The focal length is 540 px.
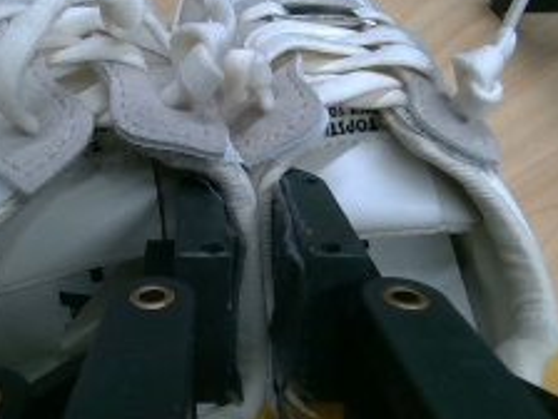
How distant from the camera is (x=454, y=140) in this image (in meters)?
0.104

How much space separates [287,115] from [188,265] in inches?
1.43

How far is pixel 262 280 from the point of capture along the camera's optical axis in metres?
0.091

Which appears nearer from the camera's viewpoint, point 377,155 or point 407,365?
point 407,365

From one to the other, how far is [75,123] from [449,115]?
2.72 inches

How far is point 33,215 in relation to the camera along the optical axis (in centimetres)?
8.3

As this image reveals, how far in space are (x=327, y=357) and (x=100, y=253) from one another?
39 mm

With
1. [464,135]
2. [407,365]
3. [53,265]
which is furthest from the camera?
[464,135]

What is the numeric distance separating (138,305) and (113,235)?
0.025m

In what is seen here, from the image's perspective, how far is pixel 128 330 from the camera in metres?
0.061

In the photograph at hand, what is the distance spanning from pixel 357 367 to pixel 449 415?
2.2 centimetres

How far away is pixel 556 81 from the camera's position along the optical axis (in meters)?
0.278

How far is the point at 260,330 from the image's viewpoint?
8.9 centimetres

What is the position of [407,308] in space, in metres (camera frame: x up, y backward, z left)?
(-0.012, -0.071, -0.015)

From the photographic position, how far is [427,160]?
107 millimetres

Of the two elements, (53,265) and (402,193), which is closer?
(53,265)

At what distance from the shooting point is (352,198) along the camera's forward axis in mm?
105

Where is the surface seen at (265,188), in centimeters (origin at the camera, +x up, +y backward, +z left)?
(0.4, -9.5, 0.3)

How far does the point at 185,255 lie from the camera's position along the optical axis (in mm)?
73

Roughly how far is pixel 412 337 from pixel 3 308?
6.2cm

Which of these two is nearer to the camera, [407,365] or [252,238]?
[407,365]

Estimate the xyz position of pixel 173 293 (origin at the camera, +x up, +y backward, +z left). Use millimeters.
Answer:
(-11, -68, 13)

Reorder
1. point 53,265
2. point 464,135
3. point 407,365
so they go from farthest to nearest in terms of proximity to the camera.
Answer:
point 464,135 > point 53,265 > point 407,365
